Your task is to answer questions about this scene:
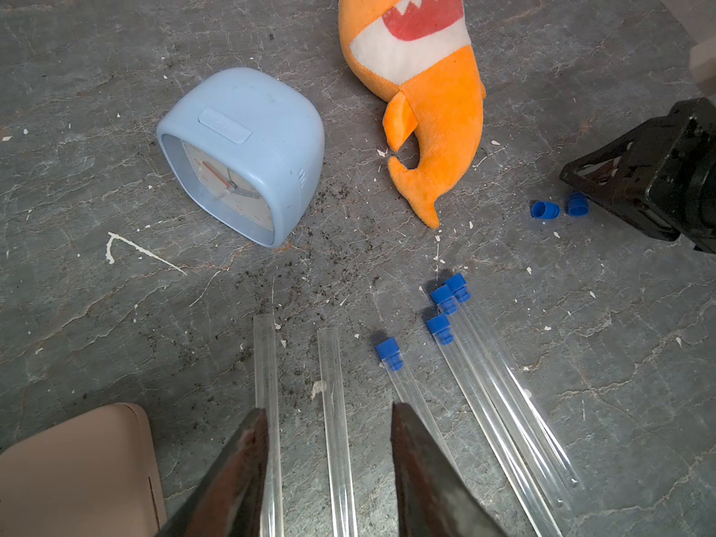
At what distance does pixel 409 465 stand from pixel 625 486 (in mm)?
260

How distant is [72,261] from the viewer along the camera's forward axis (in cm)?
20.6

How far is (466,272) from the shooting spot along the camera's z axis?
0.27m

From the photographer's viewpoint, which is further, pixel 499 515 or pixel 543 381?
pixel 543 381

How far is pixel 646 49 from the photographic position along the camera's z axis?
43.7 centimetres

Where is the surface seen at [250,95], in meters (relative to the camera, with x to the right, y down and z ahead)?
(-0.064, -0.096, 0.168)

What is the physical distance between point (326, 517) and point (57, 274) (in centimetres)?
24.6

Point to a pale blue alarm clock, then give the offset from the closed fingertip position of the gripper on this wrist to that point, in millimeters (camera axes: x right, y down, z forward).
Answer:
(244, 153), offset (-52, -105, 58)

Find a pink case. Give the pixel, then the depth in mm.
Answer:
[72,469], 151 mm

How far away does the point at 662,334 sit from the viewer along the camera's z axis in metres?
0.29

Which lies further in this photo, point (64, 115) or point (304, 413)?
point (64, 115)

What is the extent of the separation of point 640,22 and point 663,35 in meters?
0.04

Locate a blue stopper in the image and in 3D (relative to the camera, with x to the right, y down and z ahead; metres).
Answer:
(440,326), at (0.061, 0.040, 0.236)

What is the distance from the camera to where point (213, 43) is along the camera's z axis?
11.62 inches

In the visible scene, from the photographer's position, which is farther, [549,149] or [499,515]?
[549,149]

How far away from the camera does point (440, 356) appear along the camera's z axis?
244 millimetres

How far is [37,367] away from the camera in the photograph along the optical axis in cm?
18.3

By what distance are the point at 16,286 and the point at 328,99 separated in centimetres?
29.7

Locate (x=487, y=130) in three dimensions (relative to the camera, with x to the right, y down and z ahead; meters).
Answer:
(0.136, -0.139, 0.330)

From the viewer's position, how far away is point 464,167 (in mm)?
270
